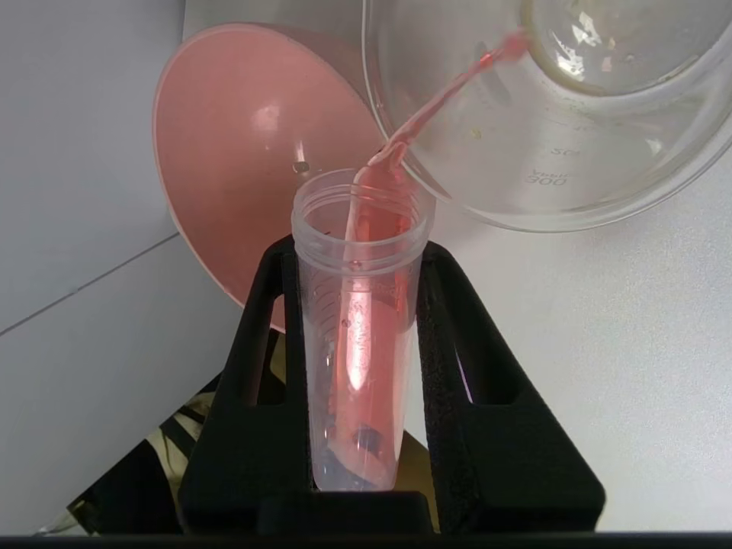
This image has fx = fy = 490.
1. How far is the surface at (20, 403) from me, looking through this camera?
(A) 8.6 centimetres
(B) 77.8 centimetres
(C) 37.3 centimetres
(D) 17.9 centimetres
C
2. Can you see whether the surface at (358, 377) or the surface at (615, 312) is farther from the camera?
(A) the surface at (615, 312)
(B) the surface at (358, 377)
A
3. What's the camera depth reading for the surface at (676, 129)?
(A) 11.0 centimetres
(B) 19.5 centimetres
B
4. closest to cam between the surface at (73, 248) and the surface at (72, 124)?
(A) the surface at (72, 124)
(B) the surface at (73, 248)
A
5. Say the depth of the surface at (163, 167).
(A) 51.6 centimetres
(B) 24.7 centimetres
B
